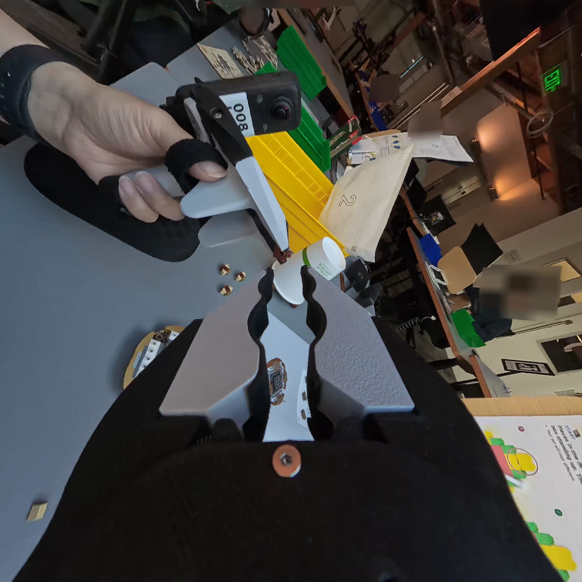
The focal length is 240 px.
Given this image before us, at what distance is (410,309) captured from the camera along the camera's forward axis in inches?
78.81

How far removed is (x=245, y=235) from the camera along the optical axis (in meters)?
0.190

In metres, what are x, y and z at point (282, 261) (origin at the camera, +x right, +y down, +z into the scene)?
(-0.006, -0.020, 0.168)

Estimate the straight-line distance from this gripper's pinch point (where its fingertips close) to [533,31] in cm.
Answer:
616.1

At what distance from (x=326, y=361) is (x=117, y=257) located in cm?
29.8

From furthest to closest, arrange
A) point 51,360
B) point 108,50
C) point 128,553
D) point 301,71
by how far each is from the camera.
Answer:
point 301,71 > point 108,50 > point 51,360 > point 128,553

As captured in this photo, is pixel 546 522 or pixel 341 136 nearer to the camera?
pixel 546 522

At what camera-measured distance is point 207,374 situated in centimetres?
7.3

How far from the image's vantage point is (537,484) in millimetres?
305

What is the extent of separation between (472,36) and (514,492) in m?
7.543

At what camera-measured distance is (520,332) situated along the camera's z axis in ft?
12.034

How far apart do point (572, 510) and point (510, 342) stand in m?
4.588

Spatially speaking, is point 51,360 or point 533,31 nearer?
point 51,360

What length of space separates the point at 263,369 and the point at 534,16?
612.5cm

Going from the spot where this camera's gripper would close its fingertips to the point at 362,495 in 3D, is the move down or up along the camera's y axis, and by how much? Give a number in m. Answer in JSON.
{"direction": "down", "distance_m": 0.051}

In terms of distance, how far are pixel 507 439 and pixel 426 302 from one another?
166.1 cm

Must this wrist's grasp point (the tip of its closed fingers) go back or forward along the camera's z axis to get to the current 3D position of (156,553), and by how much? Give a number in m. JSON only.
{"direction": "back", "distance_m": 0.114}

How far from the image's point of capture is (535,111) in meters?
4.689

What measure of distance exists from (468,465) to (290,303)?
41.7cm

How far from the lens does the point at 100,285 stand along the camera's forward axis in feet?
0.839

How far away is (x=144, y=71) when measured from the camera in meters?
0.436

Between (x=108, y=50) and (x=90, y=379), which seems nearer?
(x=90, y=379)

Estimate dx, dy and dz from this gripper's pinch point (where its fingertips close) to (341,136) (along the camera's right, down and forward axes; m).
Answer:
(0.218, -0.656, 0.902)

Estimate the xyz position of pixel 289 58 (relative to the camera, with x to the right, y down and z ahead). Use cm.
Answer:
(-0.7, -113.8, 119.3)

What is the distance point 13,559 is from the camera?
0.518ft

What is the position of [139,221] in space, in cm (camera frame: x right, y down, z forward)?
(-18.0, -8.3, 29.1)

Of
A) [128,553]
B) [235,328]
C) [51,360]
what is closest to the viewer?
[128,553]
